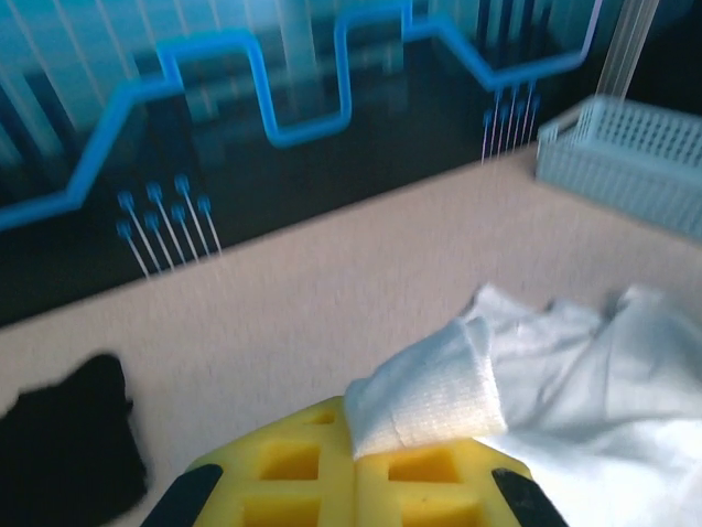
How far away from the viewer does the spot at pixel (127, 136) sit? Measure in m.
0.512 m
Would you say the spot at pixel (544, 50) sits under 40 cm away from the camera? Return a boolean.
False
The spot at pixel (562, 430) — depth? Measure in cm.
36.3 cm
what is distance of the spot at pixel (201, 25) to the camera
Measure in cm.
48.2 cm
